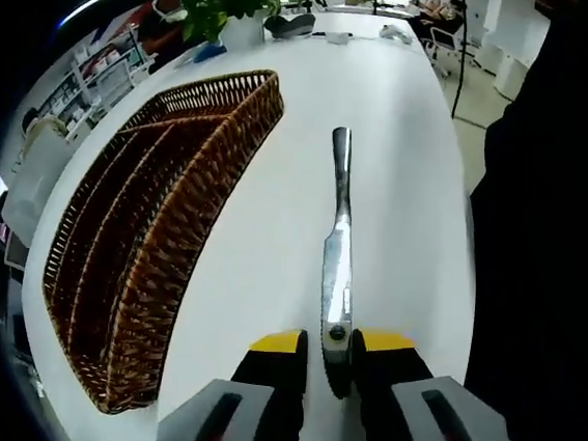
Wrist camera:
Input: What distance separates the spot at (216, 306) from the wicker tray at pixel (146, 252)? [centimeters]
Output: About 5.8 cm.
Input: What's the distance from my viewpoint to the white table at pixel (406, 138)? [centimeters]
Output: About 18.8 cm.
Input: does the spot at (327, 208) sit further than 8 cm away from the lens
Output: Yes.
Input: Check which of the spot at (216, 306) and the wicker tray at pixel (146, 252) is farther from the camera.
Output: The spot at (216, 306).
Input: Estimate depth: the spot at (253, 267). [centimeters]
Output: About 14.3 cm.
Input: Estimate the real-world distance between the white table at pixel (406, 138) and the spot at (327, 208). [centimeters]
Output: About 11.8 cm.
